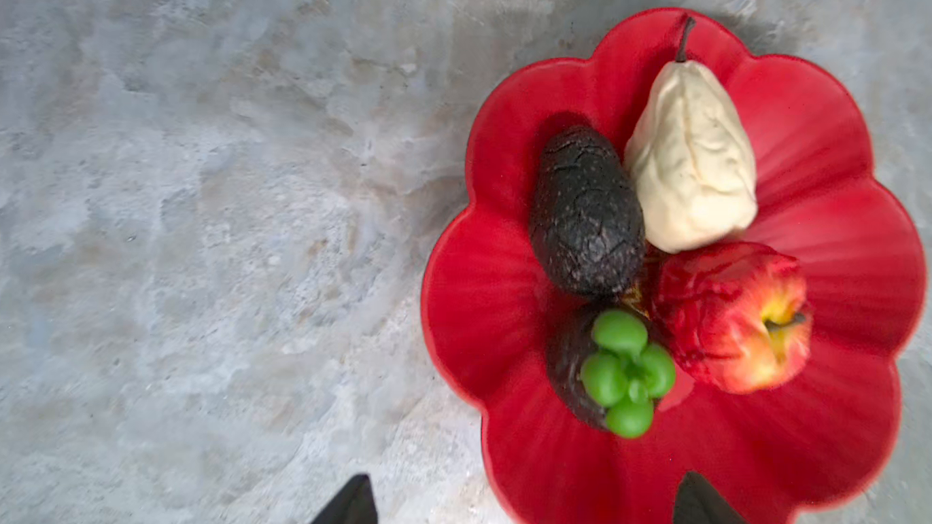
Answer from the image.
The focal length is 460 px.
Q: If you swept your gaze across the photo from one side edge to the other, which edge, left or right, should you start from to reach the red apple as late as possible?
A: Left
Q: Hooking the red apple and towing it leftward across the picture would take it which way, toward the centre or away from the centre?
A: Toward the centre
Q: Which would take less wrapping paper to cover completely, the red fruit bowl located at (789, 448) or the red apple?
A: The red apple
